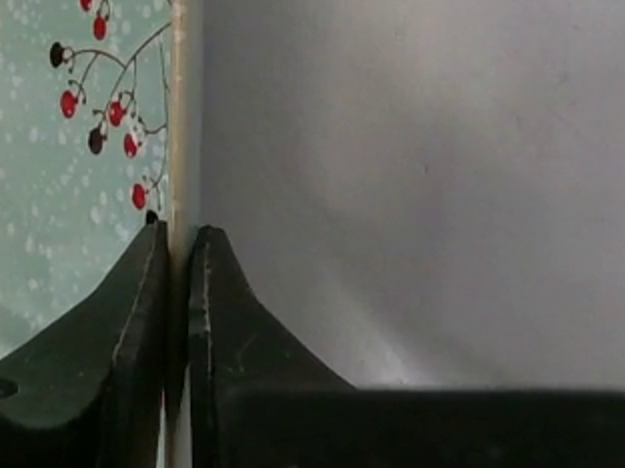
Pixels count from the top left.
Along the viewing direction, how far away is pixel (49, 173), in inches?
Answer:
Around 7.2 inches.
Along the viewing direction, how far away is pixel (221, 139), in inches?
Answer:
Around 7.6 inches.
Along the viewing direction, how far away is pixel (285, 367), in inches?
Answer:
Around 3.3 inches.
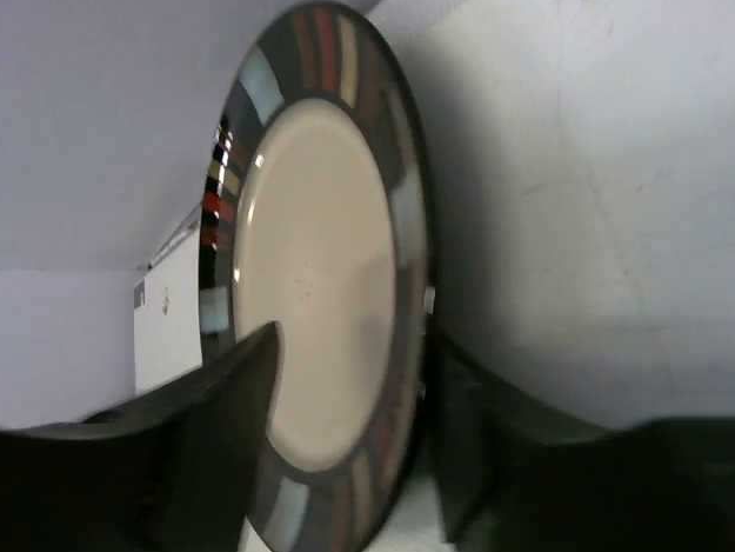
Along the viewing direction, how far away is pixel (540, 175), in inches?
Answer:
Around 4.6 inches.
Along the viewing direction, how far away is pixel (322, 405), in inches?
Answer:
Around 7.5 inches.
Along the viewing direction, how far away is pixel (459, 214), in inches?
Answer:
Around 5.5 inches.
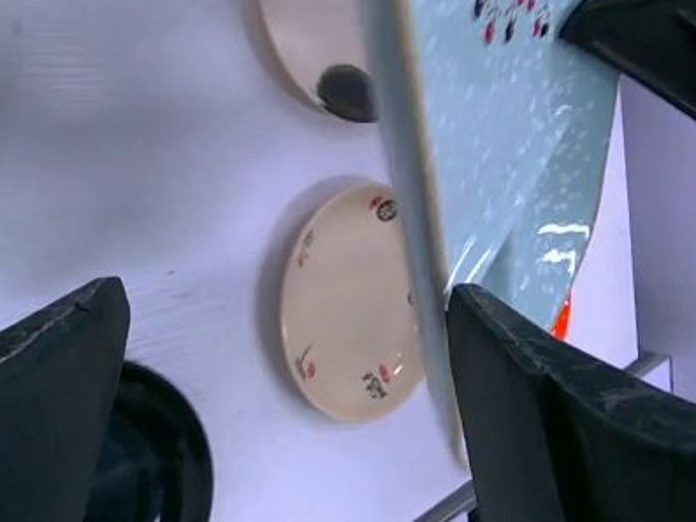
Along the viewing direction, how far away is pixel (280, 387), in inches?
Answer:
Around 16.4 inches.
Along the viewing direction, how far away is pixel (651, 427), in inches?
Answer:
Around 2.9 inches.
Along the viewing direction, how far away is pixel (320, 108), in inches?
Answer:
Around 16.7 inches.
